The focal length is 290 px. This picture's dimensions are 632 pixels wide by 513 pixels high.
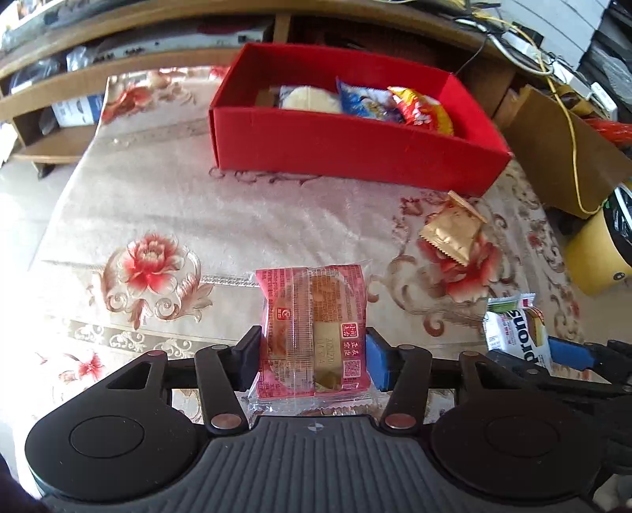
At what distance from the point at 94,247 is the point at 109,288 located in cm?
4.6

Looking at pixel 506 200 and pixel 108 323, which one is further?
pixel 506 200

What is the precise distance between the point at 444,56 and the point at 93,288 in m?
0.67

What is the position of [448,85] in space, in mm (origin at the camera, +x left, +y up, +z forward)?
(-184, 250, 324)

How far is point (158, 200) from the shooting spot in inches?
9.02

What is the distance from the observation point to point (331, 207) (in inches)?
9.90

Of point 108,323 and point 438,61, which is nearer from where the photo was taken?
point 108,323

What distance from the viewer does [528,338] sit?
0.16 metres

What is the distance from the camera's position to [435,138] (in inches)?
8.70

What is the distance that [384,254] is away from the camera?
0.23 metres

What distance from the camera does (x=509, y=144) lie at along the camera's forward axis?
16.69 inches

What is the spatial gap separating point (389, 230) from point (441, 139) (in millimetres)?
94

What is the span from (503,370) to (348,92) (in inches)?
11.81

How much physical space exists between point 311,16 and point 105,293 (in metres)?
0.48

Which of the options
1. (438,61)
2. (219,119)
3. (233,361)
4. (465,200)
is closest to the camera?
(233,361)

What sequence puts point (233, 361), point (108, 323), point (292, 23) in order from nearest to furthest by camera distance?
point (233, 361), point (108, 323), point (292, 23)

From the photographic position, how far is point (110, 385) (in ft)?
0.22

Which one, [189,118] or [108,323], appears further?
[189,118]

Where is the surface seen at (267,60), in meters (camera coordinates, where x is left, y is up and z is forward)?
(0.061, 0.262, 0.307)

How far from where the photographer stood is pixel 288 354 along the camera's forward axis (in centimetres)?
13.2

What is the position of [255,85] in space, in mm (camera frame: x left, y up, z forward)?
(79, 237, 331)

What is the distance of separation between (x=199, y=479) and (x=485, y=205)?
13.35 inches

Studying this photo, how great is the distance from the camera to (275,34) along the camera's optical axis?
32.7 cm
